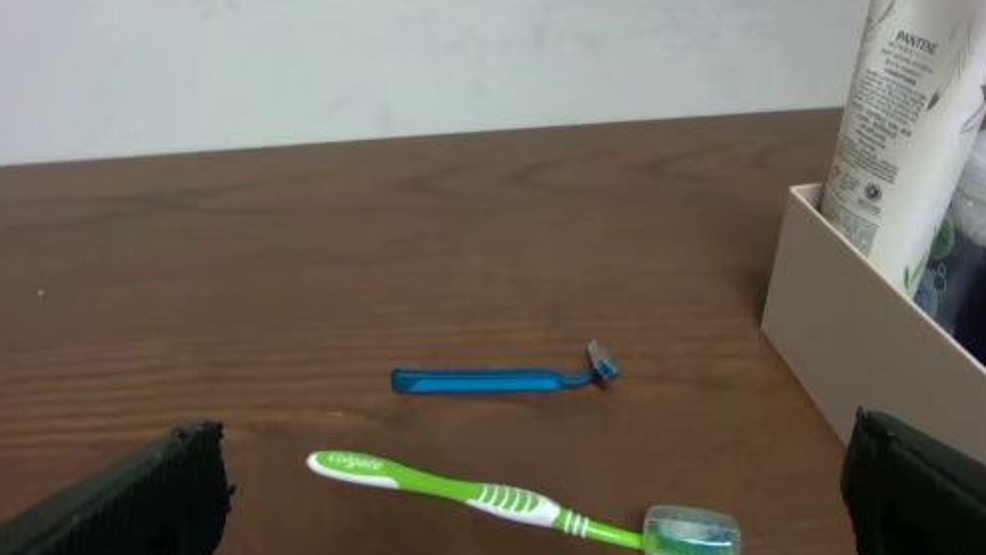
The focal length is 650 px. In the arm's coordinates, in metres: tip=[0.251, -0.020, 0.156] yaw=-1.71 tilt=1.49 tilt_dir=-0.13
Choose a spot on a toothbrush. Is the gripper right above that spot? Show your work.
Toothbrush: pixel (687, 540)
Where the gripper would land: below the image
Offset right in the image ~ 0.063 m
Offset up in the image ~ 0.087 m
Image right, in the arm's axes = (cos(yaw), sin(yaw)) = (cos(-1.71), sin(-1.71)) = (-0.139, -0.990)
Image up, in the arm's axes = (-sin(yaw), cos(yaw)) = (0.990, -0.139)
Move = offset right * image right + offset up * image up = 0.063 * (-0.139, -0.990) + 0.087 * (0.990, -0.139) = (0.077, -0.074) m
Target = tip + move = (0.251, -0.020) + (0.077, -0.074) = (0.328, -0.094) m
Distance to move = sqrt(0.077**2 + (-0.074)**2) = 0.107 m
Lined up (within 0.02 m)? 0.107 >= 0.02, so no
